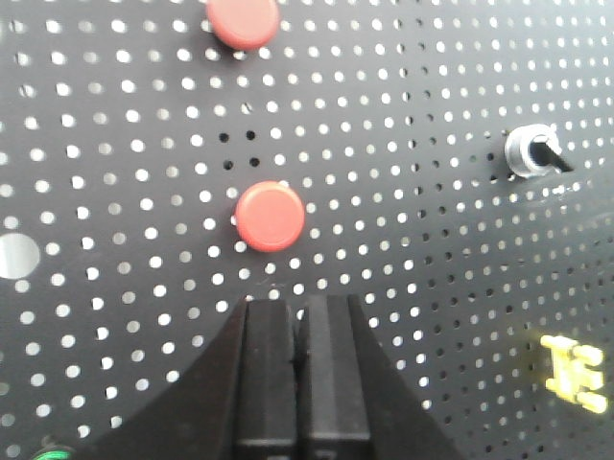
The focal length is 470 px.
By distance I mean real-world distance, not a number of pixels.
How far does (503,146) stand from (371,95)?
112 millimetres

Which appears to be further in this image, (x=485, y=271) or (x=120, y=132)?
(x=485, y=271)

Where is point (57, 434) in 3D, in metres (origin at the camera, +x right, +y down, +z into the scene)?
(-0.120, 0.112, 0.239)

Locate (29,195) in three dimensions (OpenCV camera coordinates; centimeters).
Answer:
(-13.2, -0.7, 23.6)

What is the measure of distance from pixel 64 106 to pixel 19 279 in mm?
88

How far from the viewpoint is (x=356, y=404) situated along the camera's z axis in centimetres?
7.8

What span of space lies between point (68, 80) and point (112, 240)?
8.4 cm

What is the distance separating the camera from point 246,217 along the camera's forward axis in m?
0.253

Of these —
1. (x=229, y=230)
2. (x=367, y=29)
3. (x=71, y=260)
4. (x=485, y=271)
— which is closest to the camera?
(x=71, y=260)

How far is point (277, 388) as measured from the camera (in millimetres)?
86

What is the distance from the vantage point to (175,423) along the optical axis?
70 millimetres

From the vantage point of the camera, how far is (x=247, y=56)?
10.73 inches

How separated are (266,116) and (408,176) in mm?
103

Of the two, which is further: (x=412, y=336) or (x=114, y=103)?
(x=412, y=336)

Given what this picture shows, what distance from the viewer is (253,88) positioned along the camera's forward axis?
27.4 cm

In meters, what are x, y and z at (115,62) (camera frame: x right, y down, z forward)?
(-0.094, -0.077, 0.248)

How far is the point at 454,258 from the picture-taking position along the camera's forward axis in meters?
0.329

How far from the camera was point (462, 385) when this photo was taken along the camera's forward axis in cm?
33.5

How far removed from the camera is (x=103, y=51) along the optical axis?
0.247 meters

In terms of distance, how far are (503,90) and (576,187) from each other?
104 mm

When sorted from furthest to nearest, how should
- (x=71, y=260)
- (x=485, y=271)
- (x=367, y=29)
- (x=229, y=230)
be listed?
(x=485, y=271), (x=367, y=29), (x=229, y=230), (x=71, y=260)

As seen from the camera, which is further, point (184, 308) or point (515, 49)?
point (515, 49)

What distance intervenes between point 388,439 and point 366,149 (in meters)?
0.243
